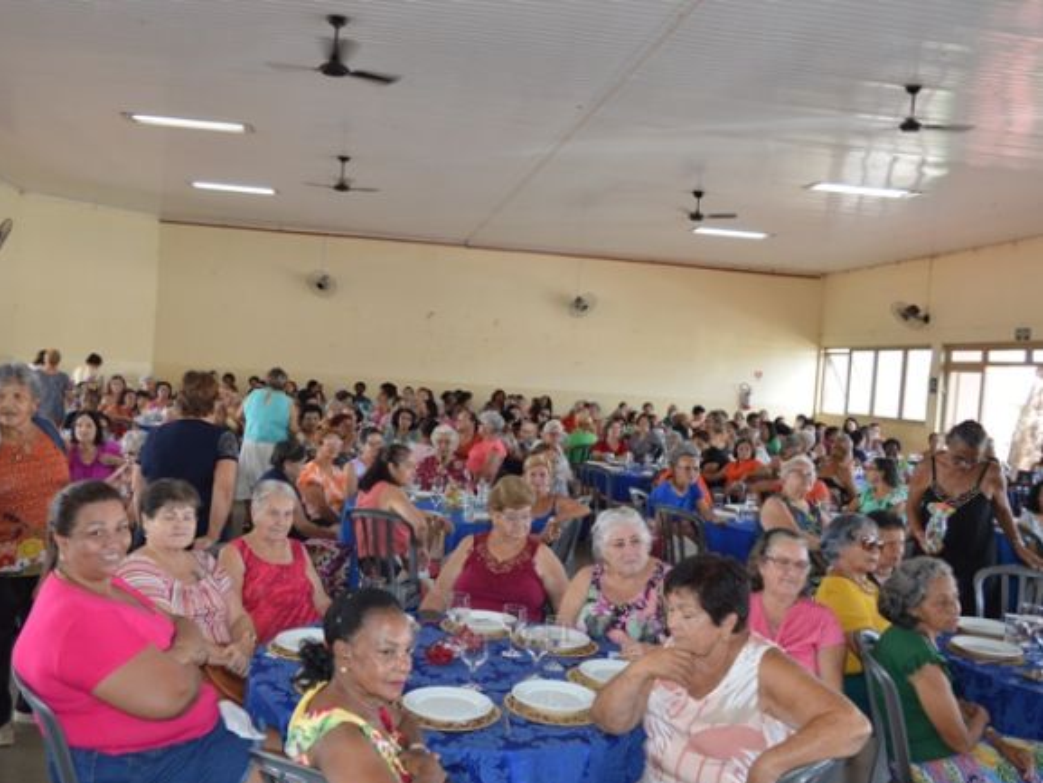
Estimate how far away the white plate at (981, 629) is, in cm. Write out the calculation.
Edge pixels: (958, 623), (1006, 630)
Actual size ≈ 20.3 cm
Size in pixels = √((1006 - 958)² + (630 - 623)²) = 49 px
Focal length ≈ 880 px
Depth = focal length × actual size / size in pixels = 880 × 20.3 / 49 = 364.6 cm
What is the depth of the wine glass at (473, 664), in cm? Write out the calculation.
Edge pixels: (473, 632), (473, 687)
Actual size ≈ 16.7 cm
Size in pixels = 687 - 632 = 55 px
Depth = focal length × actual size / size in pixels = 880 × 16.7 / 55 = 267.2 cm
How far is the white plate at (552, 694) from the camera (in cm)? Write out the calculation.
Edge pixels: (510, 691), (593, 701)
Actual size ≈ 23.8 cm
Size in pixels = √((593 - 510)² + (701 - 691)²) = 84 px
Depth = focal length × actual size / size in pixels = 880 × 23.8 / 84 = 249.3 cm
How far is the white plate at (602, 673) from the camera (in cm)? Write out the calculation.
Edge pixels: (576, 667), (625, 667)
Actual size ≈ 15.2 cm
Size in pixels = 625 - 576 = 49 px
Depth = focal length × actual size / size in pixels = 880 × 15.2 / 49 = 273.0 cm
